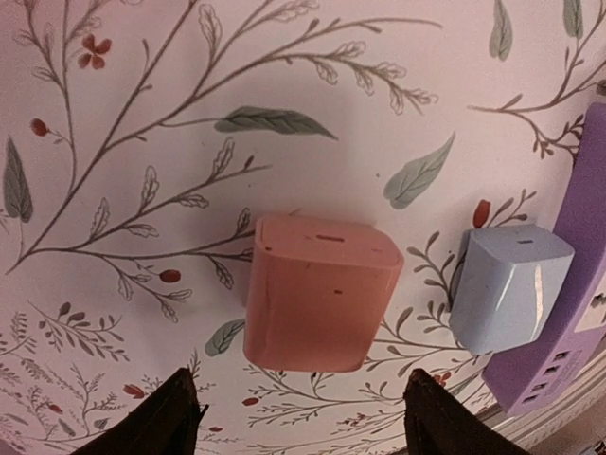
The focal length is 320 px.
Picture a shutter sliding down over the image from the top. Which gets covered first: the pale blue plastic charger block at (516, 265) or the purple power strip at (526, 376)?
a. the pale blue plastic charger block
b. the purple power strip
a
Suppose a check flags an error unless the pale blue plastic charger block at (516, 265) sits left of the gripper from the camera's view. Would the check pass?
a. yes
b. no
b
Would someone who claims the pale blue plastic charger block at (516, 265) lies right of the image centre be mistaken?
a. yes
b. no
b
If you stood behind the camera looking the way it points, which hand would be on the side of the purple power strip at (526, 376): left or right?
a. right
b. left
a
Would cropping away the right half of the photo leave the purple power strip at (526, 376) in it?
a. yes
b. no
b
